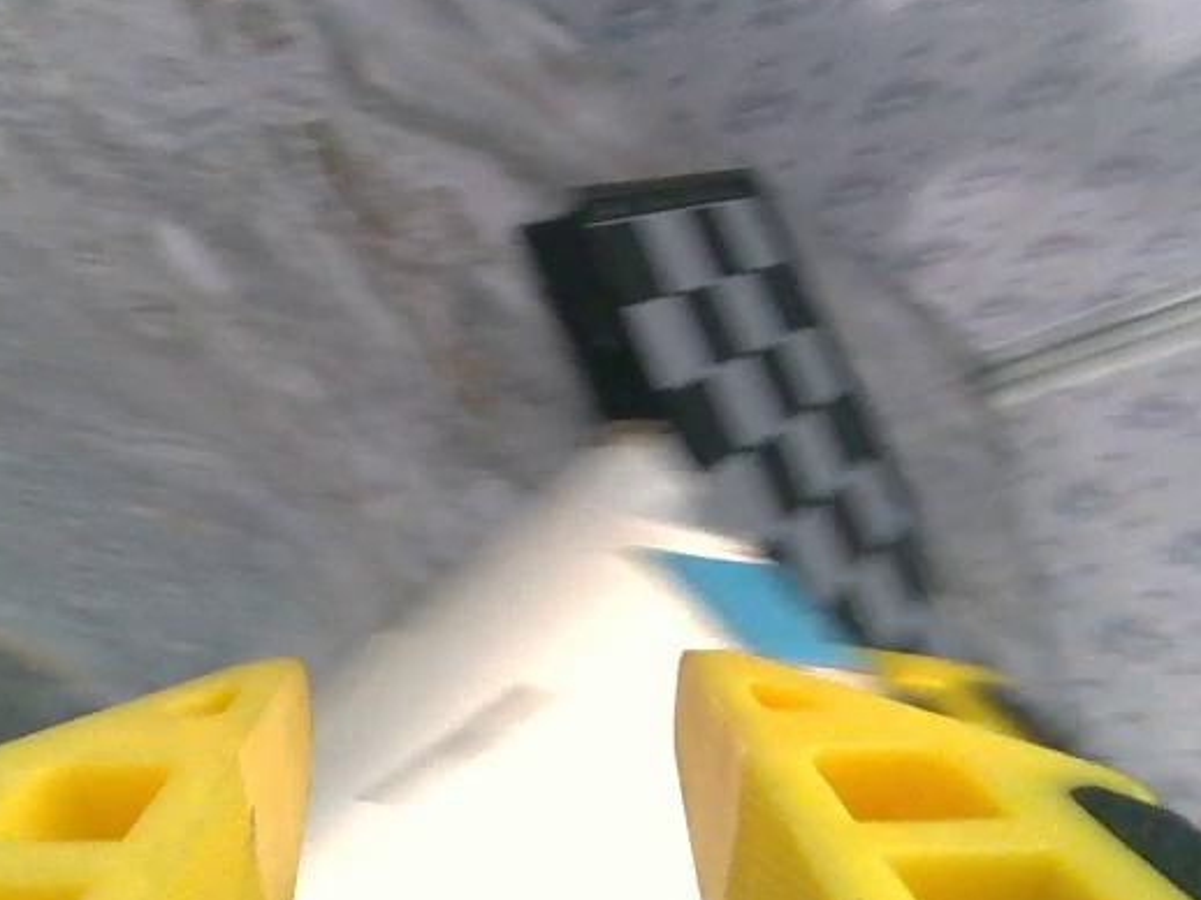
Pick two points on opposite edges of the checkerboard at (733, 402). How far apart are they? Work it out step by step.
Actual size ≈ 22.3 cm
Edges: (631, 183), (832, 614)
Size in pixels = √((832 − 631)² + (614 − 183)²) = 476 px
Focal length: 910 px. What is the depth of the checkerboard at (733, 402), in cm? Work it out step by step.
Depth = focal length × actual size / size in pixels = 910 × 22.3 / 476 = 42.6 cm
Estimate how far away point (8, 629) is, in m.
0.234
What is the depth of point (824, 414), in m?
0.482
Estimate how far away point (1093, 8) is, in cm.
51.5
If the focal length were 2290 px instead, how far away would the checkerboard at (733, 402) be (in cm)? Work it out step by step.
Depth = focal length × actual size / size in pixels = 2290 × 22.3 / 476 = 107.3 cm
